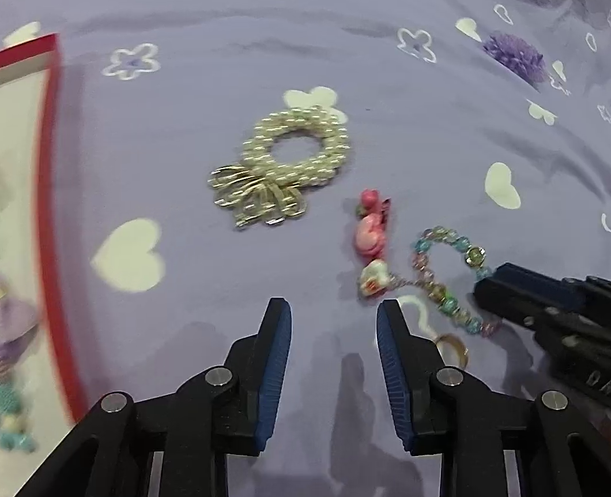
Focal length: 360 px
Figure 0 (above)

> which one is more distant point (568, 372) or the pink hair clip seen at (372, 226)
pink hair clip seen at (372, 226)
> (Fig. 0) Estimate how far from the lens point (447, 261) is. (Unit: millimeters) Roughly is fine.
194
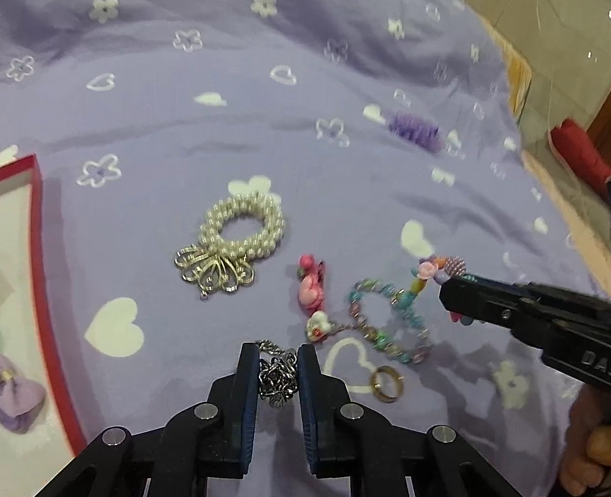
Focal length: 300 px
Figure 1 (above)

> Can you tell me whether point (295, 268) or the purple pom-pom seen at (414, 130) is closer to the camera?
point (295, 268)
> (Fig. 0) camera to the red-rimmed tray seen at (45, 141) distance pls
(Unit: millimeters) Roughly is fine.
157
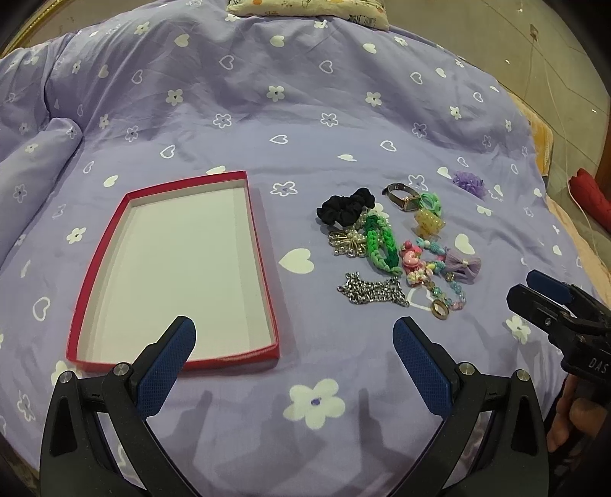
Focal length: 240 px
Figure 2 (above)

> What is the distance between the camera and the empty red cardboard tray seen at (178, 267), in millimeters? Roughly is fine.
248
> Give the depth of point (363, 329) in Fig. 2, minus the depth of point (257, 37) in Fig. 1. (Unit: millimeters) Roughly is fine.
-193
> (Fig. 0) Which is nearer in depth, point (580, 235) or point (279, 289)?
point (279, 289)
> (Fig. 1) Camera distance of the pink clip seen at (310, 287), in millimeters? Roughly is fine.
188
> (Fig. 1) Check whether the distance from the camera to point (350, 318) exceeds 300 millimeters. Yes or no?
no
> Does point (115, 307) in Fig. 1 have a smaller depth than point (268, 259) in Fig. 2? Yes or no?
yes
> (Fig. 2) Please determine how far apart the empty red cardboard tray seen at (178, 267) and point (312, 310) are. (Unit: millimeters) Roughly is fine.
159
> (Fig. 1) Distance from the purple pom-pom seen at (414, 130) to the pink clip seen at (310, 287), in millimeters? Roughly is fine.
307
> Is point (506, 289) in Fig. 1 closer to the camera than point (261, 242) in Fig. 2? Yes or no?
yes
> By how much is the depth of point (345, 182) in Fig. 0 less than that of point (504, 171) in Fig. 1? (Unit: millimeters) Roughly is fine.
386
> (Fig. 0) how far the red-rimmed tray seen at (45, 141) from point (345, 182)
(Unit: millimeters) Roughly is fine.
180
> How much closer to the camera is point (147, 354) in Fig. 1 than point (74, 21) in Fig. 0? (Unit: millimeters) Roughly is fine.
73
